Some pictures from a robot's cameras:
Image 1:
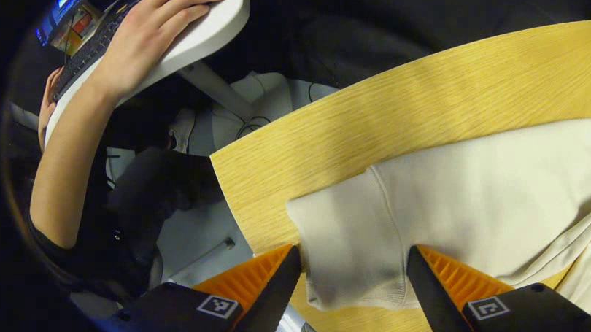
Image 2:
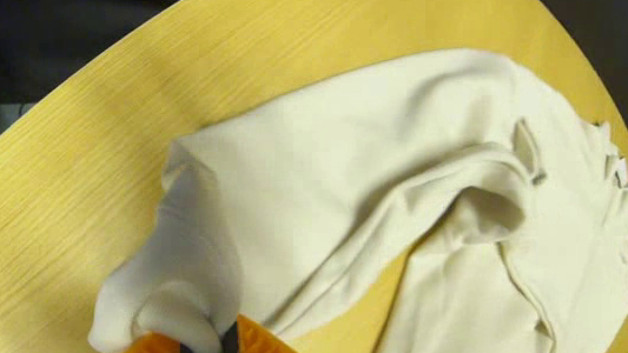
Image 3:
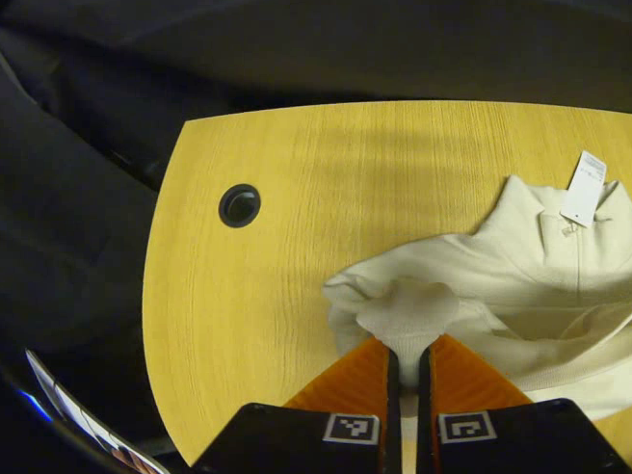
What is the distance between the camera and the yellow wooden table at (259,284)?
35 cm
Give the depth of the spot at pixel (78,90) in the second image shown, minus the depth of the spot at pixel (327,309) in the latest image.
-13 cm
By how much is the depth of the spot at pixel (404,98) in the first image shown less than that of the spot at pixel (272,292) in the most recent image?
21 cm
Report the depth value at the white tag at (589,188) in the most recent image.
24 cm
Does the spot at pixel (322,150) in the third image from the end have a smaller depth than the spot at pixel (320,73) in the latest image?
yep
